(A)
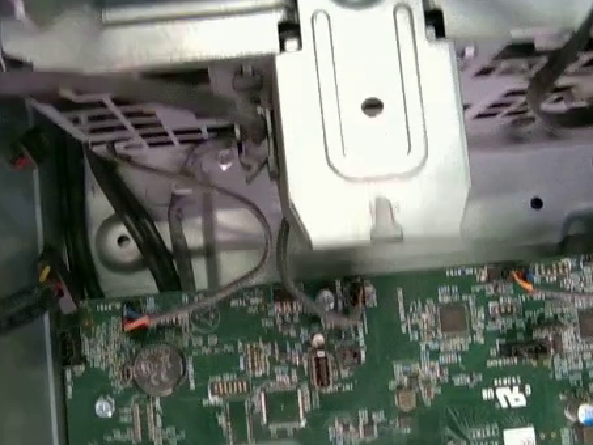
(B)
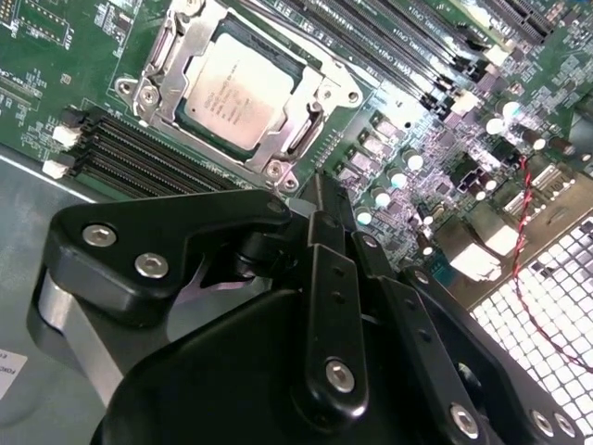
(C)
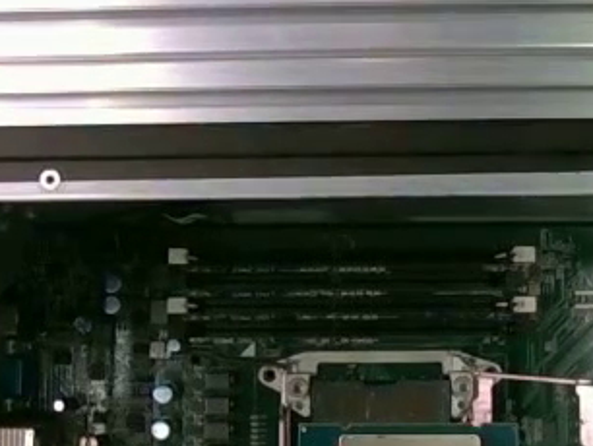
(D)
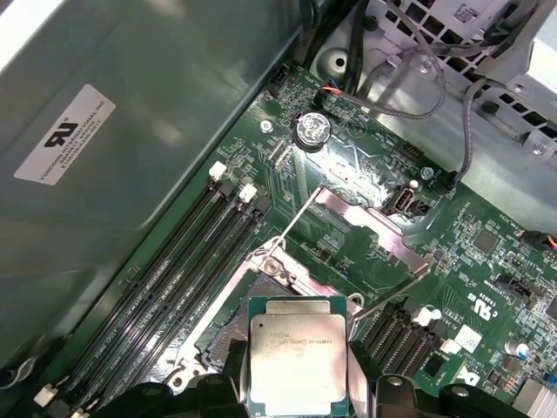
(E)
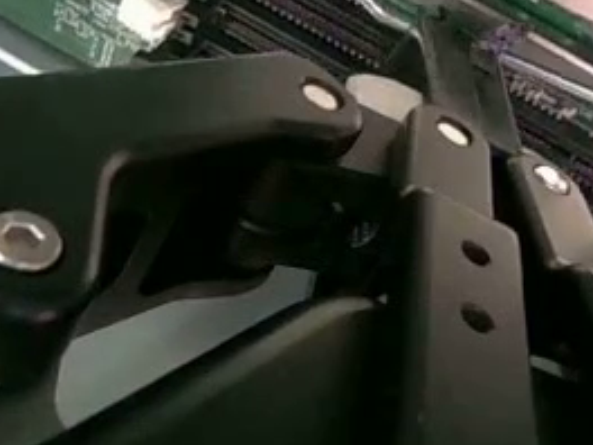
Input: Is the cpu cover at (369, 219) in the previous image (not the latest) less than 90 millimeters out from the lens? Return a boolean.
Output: false
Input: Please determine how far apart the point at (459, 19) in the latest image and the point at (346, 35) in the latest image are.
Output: Straight line: 21 millimeters.
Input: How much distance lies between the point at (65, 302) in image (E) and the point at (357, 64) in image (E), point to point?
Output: Roughly 100 millimeters.
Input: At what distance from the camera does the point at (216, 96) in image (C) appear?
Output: 369 millimeters from the camera.
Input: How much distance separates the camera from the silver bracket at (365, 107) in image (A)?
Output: Maybe 140 millimeters.
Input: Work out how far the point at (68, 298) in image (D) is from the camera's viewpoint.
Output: It's 169 millimeters away.
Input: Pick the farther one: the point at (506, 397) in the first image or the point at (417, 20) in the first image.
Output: The point at (506, 397) in the first image is further away.
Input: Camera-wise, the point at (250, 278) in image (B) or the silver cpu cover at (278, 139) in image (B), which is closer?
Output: It's the point at (250, 278) in image (B).
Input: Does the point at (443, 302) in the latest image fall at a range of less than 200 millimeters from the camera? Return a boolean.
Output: true
